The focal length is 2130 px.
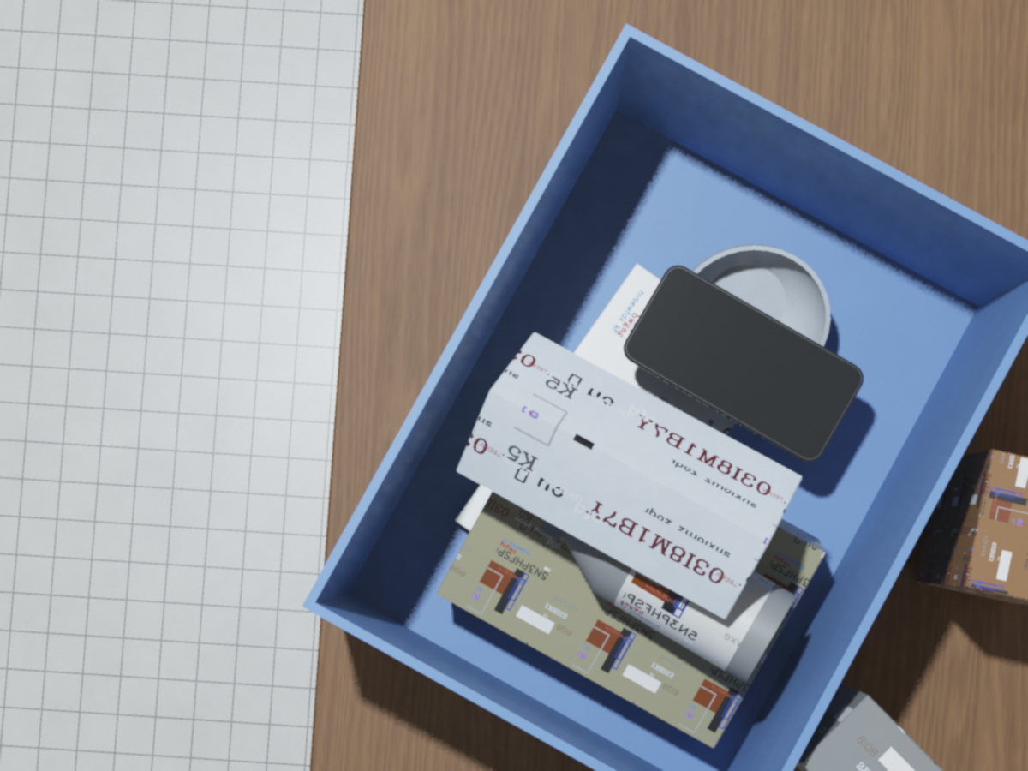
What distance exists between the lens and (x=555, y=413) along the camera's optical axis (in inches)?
50.32

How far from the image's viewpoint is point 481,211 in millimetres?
1502

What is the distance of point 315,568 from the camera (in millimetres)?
2274

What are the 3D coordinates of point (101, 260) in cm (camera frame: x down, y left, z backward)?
(-13.5, 44.5, -230.1)

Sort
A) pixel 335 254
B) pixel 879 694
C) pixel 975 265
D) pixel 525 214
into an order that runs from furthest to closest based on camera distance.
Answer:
pixel 335 254 > pixel 879 694 > pixel 975 265 > pixel 525 214

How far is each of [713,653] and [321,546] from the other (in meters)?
1.00

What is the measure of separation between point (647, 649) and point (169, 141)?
111.3 centimetres

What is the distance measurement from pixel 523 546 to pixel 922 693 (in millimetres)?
305

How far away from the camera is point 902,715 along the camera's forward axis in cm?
147.3

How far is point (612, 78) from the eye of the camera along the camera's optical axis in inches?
52.40

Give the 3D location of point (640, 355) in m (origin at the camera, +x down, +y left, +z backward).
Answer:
(-0.020, -0.083, -1.401)

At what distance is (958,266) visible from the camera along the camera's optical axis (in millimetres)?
1409

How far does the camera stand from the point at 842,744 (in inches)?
50.32

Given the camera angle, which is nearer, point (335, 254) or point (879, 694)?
point (879, 694)

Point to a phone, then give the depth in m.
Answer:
(743, 363), 1.400 m

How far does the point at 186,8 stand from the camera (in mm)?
2321

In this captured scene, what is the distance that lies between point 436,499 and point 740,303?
256 millimetres

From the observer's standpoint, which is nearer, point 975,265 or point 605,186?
point 975,265
